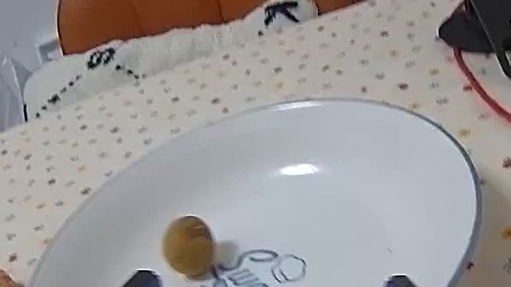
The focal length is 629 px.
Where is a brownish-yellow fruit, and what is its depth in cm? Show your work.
Pixel: (189, 243)
Edge pixels: (188, 215), (188, 279)
Size in the image = 279 - 215 = 64 px
Real size ≈ 3.1 cm
Distance = focal length * real size / size in the image = 629 * 3.1 / 64 = 30.5 cm
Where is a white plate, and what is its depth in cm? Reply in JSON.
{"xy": [335, 162], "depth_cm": 32.1}
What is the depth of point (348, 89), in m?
0.429
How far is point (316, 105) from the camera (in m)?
0.335
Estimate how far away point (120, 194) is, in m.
0.335
